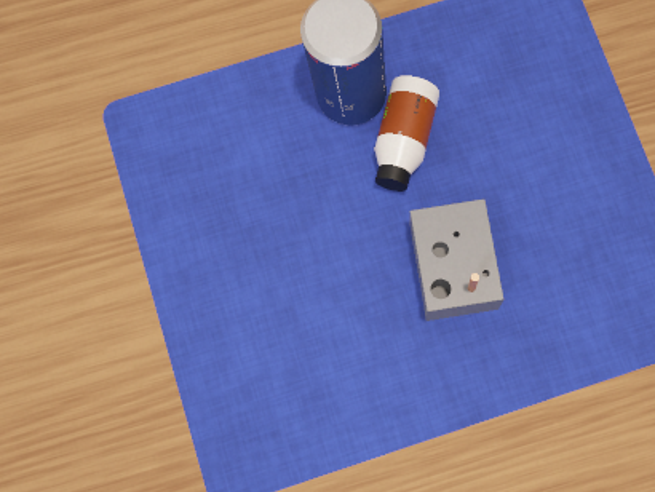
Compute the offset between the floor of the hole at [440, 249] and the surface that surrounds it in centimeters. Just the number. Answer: 1.7
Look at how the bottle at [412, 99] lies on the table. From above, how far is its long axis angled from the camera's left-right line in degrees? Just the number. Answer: 75
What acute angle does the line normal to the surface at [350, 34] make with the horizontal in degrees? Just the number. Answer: 90
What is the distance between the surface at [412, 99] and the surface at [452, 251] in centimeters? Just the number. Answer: 14.3
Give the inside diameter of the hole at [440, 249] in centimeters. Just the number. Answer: 1.4
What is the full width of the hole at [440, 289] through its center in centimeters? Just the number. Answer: 1.8
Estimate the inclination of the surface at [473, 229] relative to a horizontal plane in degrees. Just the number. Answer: 0
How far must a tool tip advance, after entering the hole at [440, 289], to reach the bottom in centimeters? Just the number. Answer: 2.8
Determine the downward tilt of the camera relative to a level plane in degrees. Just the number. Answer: 73
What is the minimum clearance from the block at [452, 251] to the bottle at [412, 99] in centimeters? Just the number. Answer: 2.8
